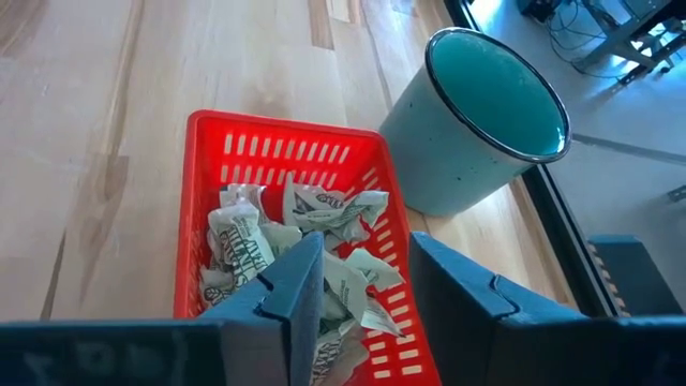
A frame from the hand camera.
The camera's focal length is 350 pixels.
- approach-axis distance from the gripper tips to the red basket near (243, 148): 98 mm
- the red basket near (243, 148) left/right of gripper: left
